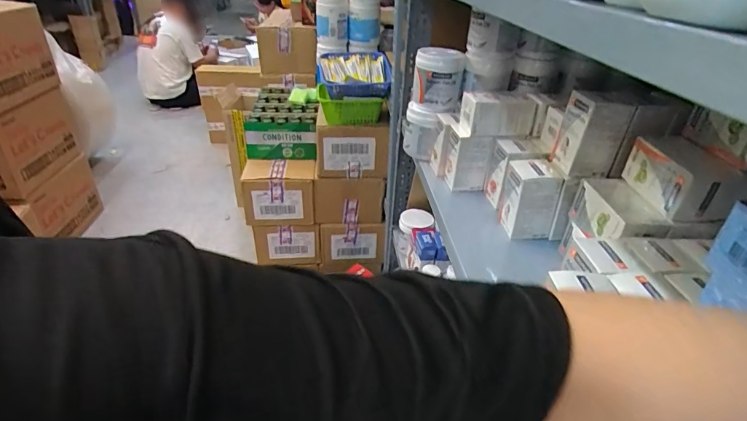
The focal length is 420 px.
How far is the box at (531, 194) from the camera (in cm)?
60.0
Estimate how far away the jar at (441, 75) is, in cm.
77.9
